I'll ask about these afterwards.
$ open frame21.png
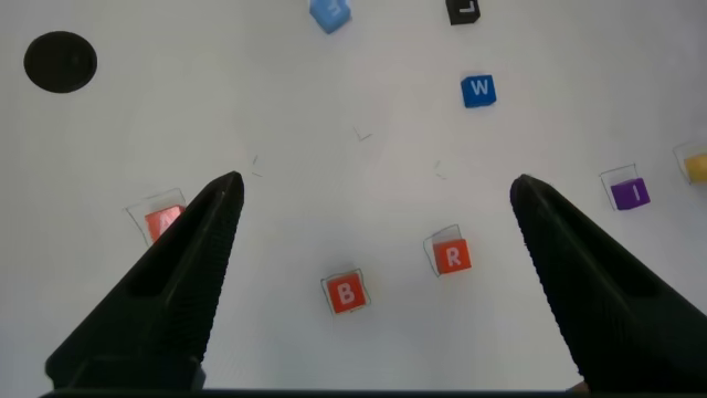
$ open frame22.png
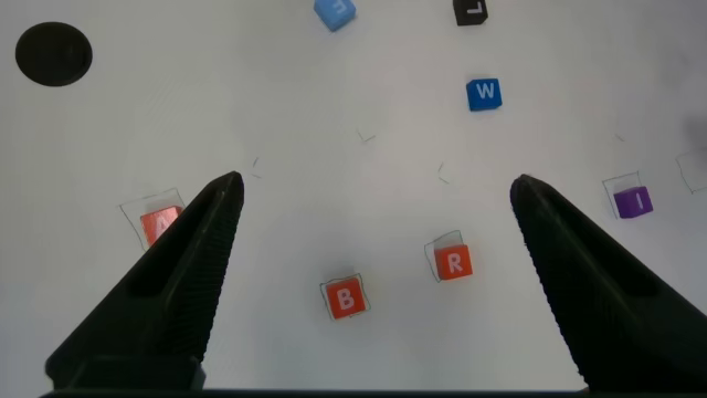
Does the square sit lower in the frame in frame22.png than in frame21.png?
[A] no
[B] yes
A
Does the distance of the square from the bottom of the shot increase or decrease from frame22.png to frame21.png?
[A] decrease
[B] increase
A
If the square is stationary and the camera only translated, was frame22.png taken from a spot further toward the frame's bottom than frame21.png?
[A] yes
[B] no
A
